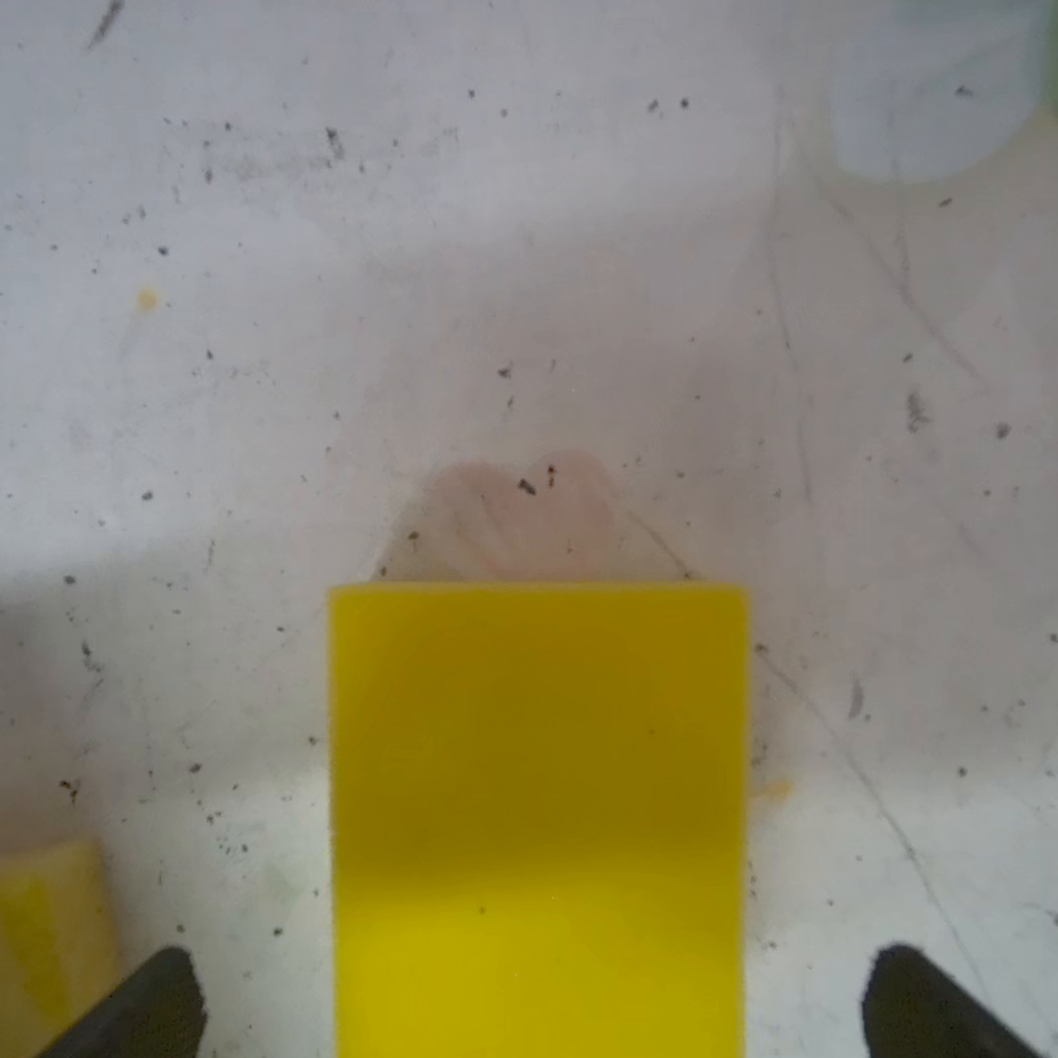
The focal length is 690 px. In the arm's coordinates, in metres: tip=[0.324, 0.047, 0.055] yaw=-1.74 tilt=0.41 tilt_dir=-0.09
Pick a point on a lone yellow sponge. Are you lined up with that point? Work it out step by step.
Lone yellow sponge: pixel (538, 847)
Going straight down, the gripper lands at: (543, 903)
Offset right in the picture ≈ -0.002 m
Offset up in the picture ≈ 0.009 m
Picture right, in the arm's axes = (cos(yaw), sin(yaw)) = (cos(-1.74), sin(-1.74)) = (-0.168, -0.986)
Picture up, in the arm's axes = (-sin(yaw), cos(yaw)) = (0.986, -0.168)
Move = offset right · picture right + offset up · picture up = -0.002 · (-0.168, -0.986) + 0.009 · (0.986, -0.168) = (0.009, 0.000) m
Target = tip + move = (0.324, 0.047) + (0.009, 0.000) = (0.333, 0.047) m
Distance to move = √(0.009² + 0.000²) = 0.009 m
Lined up (within 0.02 m)? 0.009 < 0.02, so yes
